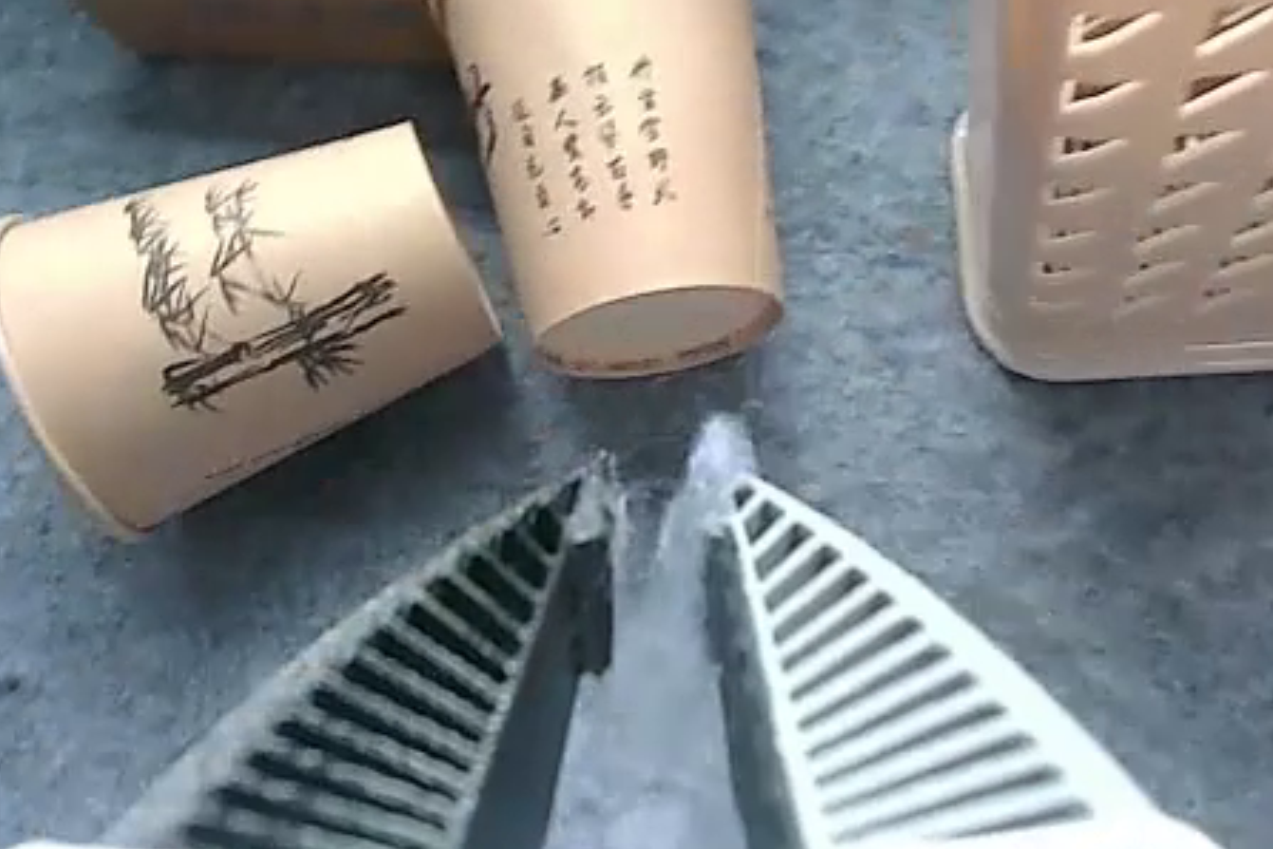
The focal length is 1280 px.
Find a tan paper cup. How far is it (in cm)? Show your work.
Location: (192, 326)
Endpoints: (17, 400), (444, 210)
Size in the image = √((444 - 17)² + (400 - 210)²) = 467 px
Real size ≈ 8.6 cm
Depth = focal length × real size / size in the image = 1280 × 8.6 / 467 = 23.6 cm
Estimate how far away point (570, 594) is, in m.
0.121
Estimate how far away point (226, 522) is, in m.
0.295
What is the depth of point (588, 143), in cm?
24.9
